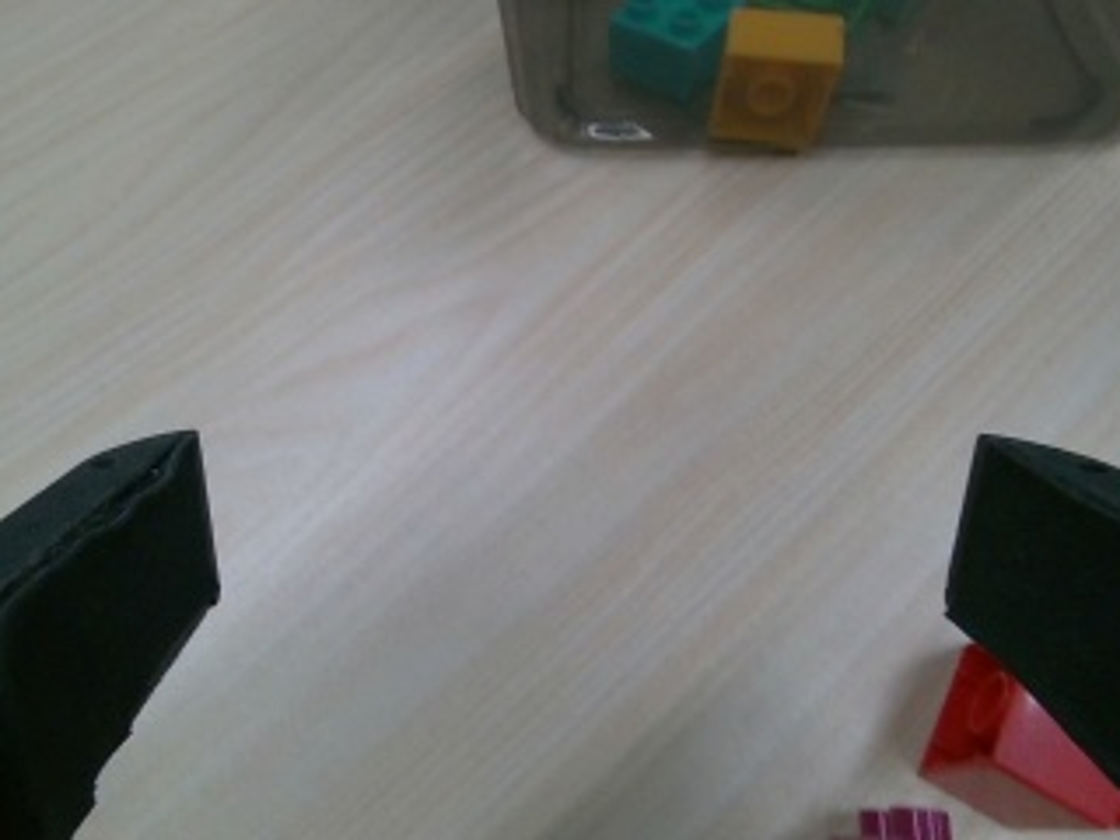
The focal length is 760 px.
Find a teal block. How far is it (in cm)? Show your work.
Position in the image: (652, 40)
Opposite edges: (610, 52), (722, 52)
Apparent span = 722 - 610 = 112 px
Physical span ≈ 3.0 cm
Depth = focal length · physical span / apparent span = 760 · 3.0 / 112 = 20.4 cm
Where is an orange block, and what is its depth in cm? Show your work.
Position in the image: (785, 43)
Opposite edges: (722, 68), (833, 85)
Apparent span = √((833 - 722)² + (85 - 68)²) = 112 px
Physical span ≈ 3.2 cm
Depth = focal length · physical span / apparent span = 760 · 3.2 / 112 = 21.7 cm
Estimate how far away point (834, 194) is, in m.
0.231
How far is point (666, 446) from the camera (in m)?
0.196
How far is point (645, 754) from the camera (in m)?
0.162
